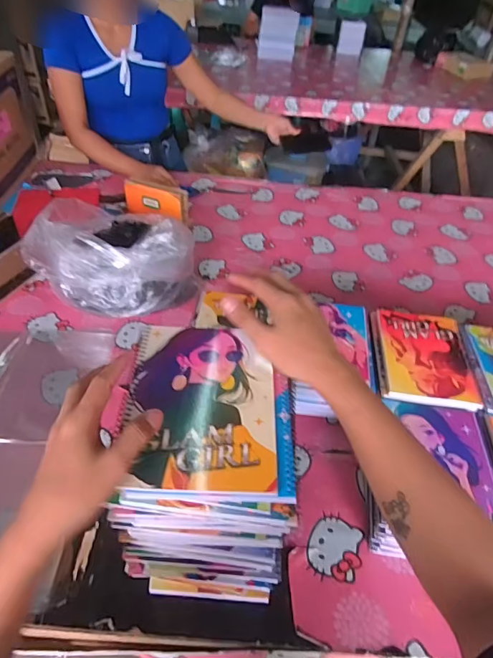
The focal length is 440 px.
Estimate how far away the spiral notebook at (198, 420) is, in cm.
44.1
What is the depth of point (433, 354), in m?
0.735
